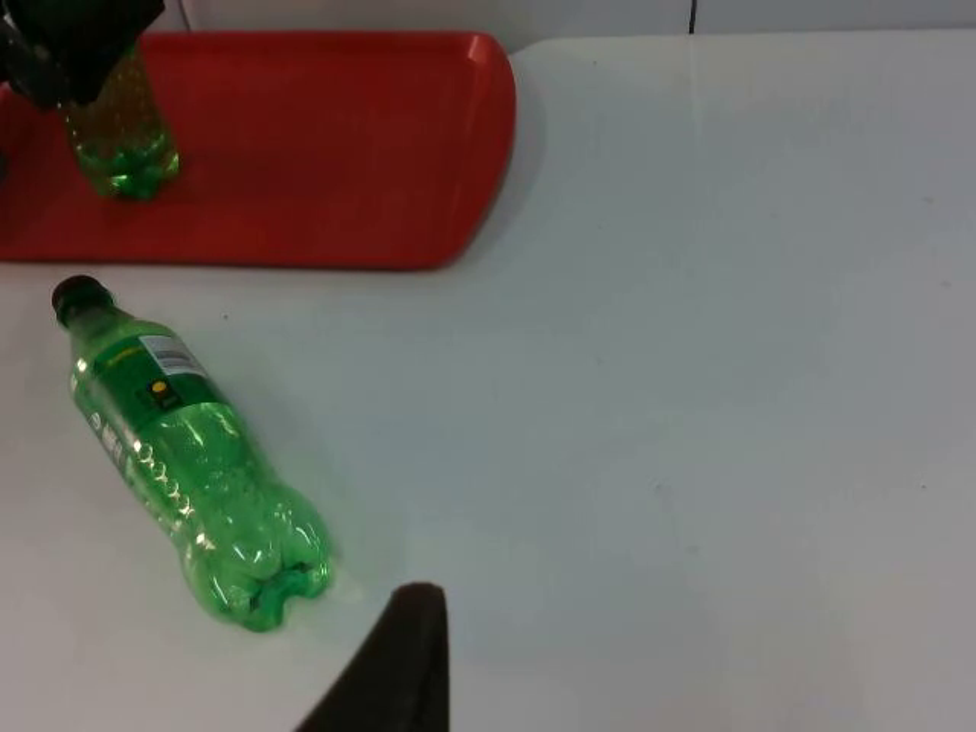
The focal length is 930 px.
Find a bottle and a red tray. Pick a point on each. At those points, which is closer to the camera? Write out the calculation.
Bottle: pixel (249, 540), depth ≈ 40.2 cm
Red tray: pixel (337, 148), depth ≈ 65.3 cm
Depths: 40.2 < 65.3
Closer: bottle
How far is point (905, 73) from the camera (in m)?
0.67
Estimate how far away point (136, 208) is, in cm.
62.2
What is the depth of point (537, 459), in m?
0.47
